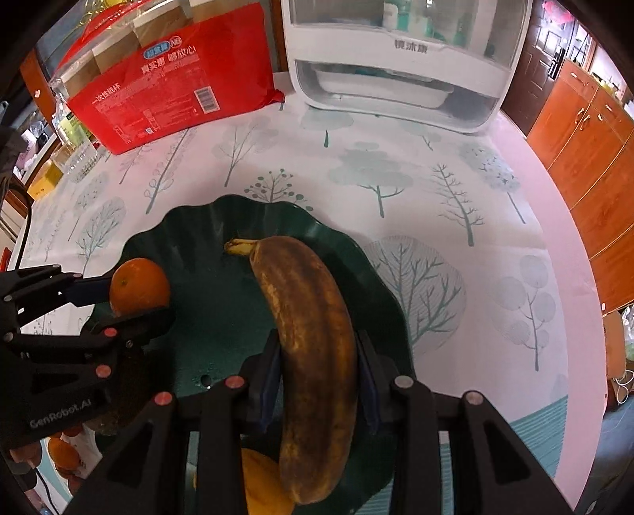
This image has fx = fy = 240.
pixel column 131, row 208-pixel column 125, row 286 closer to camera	pixel column 125, row 286
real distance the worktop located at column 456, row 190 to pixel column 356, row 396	19.7 centimeters
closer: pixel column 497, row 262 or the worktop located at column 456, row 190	pixel column 497, row 262
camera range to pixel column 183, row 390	12.7 centimeters
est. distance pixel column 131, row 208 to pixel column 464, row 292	32.8 centimeters
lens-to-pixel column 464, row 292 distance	15.3 centimeters
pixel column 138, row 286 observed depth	11.6 centimeters
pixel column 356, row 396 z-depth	9.2 centimeters
